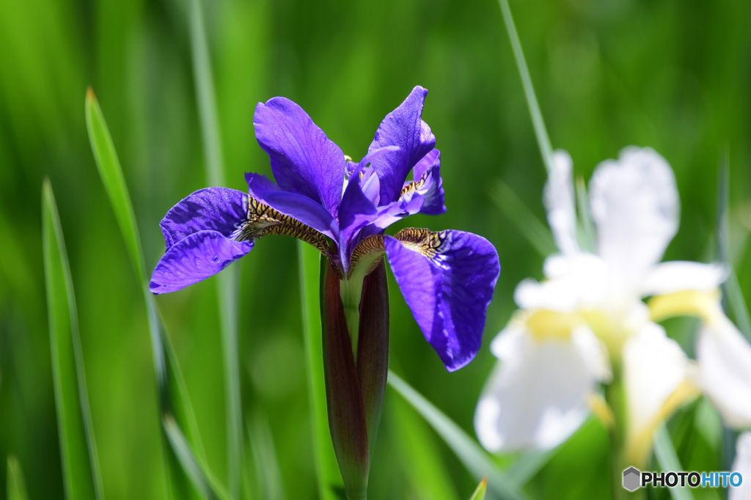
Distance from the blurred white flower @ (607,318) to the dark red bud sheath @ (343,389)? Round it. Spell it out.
eight centimetres
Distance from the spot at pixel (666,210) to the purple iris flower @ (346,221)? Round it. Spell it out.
ten centimetres
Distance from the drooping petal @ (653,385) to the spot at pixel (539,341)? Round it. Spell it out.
three centimetres
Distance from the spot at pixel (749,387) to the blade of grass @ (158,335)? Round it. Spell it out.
fourteen centimetres
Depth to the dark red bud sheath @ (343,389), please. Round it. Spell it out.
twenty-one centimetres
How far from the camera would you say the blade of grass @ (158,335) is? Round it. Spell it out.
twenty-three centimetres
